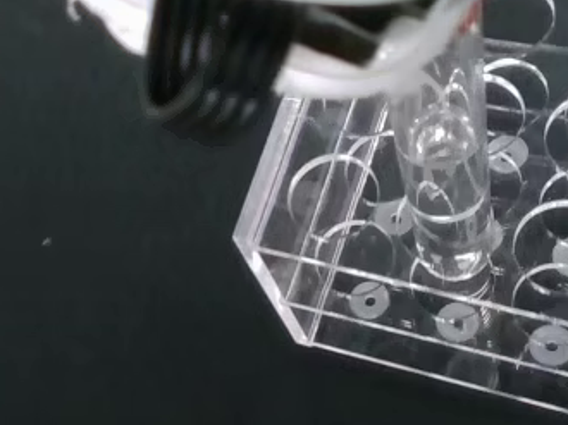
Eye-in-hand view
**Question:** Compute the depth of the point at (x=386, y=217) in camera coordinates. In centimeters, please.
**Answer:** About 29.0 centimeters

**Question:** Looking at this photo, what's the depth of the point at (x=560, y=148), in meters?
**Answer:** About 0.290 meters

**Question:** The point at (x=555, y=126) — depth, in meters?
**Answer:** About 0.293 meters

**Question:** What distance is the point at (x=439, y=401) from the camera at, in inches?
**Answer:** About 10.7 inches

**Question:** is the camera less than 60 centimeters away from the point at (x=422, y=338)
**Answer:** Yep

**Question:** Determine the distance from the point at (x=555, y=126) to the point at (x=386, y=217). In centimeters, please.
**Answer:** About 5.2 centimeters

